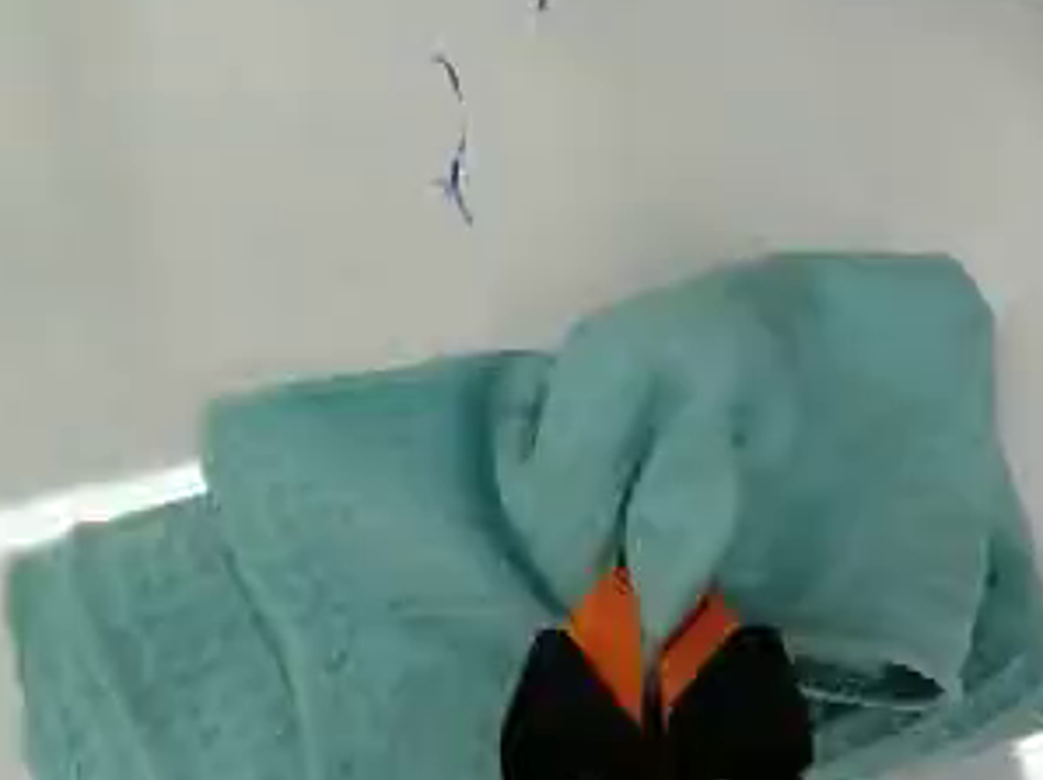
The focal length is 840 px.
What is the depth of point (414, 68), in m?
0.226
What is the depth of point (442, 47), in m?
0.227
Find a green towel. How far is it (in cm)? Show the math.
Location: (274, 655)
Opposite edges: (35, 777), (994, 434)
Span in the image = sqrt((994 - 35)^2 + (777 - 434)^2) = 1018 px
True span ≈ 24.1 cm
Distance from the camera = focal length * true span / span in the image = 840 * 24.1 / 1018 = 19.9 cm
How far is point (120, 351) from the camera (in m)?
0.217
